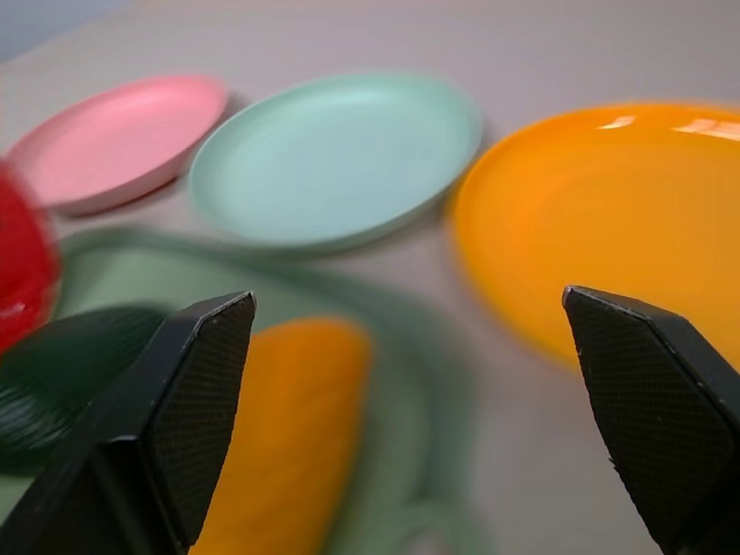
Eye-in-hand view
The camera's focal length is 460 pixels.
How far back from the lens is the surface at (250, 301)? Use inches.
The depth is 3.8 in.
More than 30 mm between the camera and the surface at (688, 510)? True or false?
true
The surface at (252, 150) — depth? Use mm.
341 mm, roughly.
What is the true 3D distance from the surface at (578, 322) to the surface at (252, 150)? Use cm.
It's about 29.5 cm.
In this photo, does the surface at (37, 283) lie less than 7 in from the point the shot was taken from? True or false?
false
